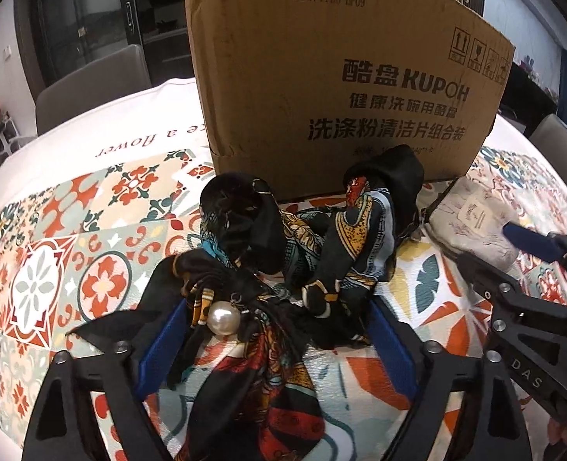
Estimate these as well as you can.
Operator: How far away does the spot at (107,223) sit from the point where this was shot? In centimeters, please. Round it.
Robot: around 15 centimeters
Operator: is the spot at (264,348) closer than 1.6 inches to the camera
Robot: nope
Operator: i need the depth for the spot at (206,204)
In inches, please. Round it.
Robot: around 4 inches
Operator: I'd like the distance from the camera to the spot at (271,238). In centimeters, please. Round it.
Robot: around 10 centimeters
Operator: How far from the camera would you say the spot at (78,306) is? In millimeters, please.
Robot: around 109 millimeters
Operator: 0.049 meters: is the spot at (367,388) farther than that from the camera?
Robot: yep
